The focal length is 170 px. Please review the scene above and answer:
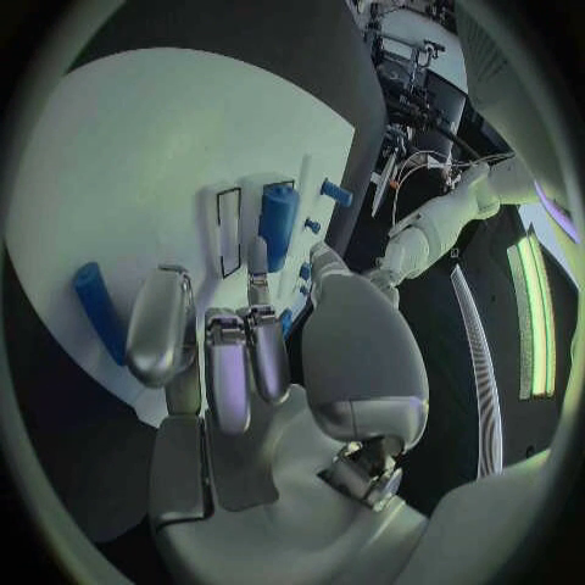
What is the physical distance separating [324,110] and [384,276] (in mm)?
298

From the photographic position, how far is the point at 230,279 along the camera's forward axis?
0.147 m

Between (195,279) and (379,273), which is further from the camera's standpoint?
(379,273)

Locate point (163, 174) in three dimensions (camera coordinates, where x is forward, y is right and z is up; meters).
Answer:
(0.063, -0.065, 0.049)

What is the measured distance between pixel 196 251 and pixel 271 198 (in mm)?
60

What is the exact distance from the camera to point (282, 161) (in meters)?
0.130

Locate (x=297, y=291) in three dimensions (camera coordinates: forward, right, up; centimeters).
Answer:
(34.2, 2.0, 0.0)

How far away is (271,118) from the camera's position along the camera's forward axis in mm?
98

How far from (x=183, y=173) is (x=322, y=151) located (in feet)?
0.554

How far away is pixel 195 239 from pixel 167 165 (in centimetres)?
4.4

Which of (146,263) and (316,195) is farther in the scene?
(316,195)

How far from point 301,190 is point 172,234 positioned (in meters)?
0.140

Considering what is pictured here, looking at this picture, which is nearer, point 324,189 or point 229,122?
point 229,122

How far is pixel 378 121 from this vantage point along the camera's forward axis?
326mm

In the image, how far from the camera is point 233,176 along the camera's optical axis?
99 mm

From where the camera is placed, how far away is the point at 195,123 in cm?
6.2

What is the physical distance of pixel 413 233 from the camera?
32.3cm

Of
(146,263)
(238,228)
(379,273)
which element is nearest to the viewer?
(146,263)

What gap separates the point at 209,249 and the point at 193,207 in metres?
0.030

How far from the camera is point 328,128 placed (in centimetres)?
16.2

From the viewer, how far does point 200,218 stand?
0.094 metres

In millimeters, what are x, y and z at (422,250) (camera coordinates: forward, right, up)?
(310, 318, 79)

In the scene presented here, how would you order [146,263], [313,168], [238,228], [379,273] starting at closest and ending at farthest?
[146,263] → [238,228] → [313,168] → [379,273]
